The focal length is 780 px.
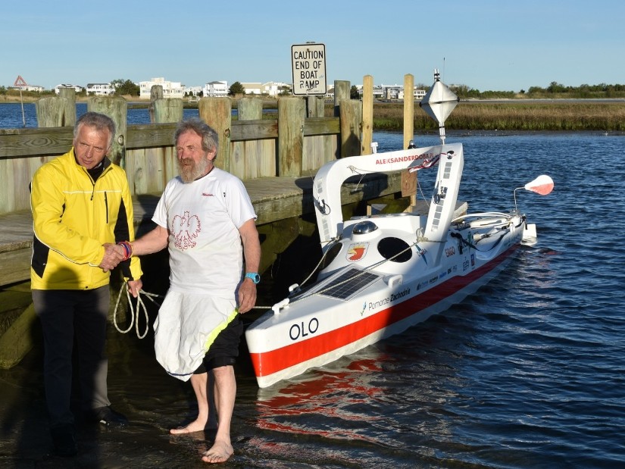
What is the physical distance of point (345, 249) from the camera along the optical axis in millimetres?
10361

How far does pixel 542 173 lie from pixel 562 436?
26.1 meters

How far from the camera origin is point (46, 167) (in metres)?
5.49

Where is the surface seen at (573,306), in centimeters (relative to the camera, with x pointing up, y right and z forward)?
(-108, 392, 1175)

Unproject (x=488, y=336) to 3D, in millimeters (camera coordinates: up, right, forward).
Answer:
(-1343, 2325, 10352)

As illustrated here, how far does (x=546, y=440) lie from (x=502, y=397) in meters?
1.13

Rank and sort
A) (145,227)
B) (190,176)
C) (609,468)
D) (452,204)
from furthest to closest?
(452,204), (145,227), (609,468), (190,176)

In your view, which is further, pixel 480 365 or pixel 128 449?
pixel 480 365

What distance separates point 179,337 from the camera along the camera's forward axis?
5454mm

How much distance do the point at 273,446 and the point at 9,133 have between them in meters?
4.51

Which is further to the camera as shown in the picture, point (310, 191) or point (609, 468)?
point (310, 191)

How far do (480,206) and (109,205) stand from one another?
1803cm

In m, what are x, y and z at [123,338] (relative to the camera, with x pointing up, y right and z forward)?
(-1.25, -2.28, 9.43)

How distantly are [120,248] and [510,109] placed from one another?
67.7 metres

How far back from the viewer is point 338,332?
8649mm

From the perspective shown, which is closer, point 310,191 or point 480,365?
point 480,365

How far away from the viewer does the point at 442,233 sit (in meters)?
10.5

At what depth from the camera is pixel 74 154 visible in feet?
18.4

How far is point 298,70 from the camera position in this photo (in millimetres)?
12577

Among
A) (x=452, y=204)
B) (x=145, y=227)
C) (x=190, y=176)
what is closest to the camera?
(x=190, y=176)

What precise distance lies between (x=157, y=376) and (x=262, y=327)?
134 cm

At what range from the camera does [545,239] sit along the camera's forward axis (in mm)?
17549

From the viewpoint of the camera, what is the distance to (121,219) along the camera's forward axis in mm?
5909
